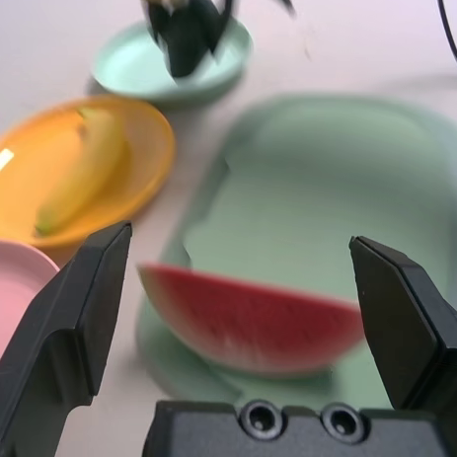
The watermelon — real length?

105 mm

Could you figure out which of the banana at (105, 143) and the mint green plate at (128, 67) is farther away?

The mint green plate

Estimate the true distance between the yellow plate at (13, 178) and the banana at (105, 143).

105 mm

